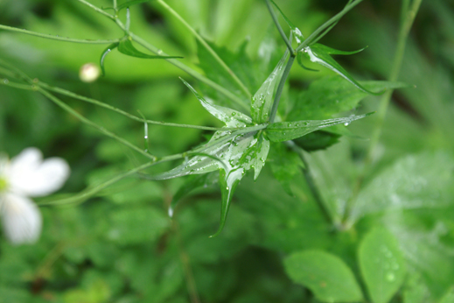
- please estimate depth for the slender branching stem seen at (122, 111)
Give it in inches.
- I'd say 5.8in.
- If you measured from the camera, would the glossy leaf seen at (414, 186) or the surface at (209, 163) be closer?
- The surface at (209, 163) is closer.
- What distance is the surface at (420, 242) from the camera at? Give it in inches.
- The depth is 9.1in.
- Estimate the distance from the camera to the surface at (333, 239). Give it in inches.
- Depth: 8.9in.
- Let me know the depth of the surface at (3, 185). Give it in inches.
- 10.1in.
